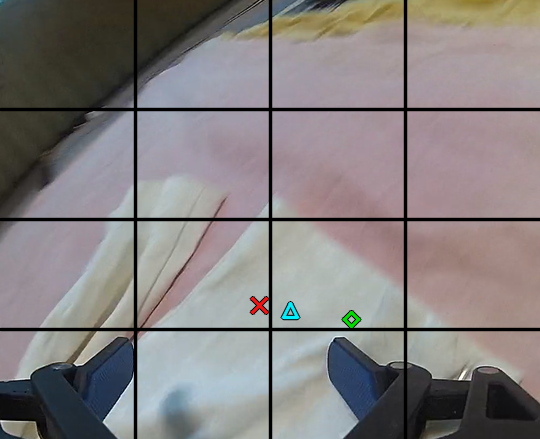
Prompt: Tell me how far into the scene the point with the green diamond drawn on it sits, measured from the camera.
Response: 0.160 meters.

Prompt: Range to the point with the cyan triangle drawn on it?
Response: 0.179 meters.

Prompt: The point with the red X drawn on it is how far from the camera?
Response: 0.191 meters.

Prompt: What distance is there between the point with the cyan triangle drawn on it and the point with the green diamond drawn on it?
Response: 0.031 meters.

